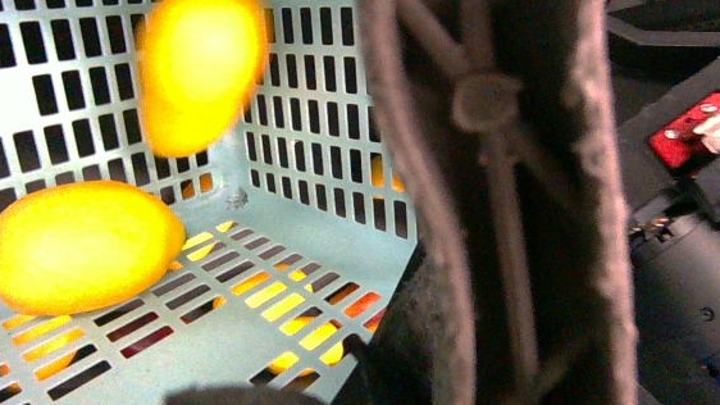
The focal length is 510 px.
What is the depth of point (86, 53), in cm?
26.8
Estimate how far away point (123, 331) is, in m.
0.248
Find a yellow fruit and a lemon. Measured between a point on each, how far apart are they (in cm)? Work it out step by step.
Yellow fruit: at (83, 246), depth ≈ 24.6 cm
Lemon: at (204, 39), depth ≈ 23.9 cm
Difference across the image ≈ 11.7 cm
Depth difference = 24.6 - 23.9 = 0.7 cm
Straight-line distance = sqrt(difference across the image^2 + depth difference^2) = sqrt(11.7^2 + 0.7^2) = 11.7 cm
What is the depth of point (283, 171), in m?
0.334
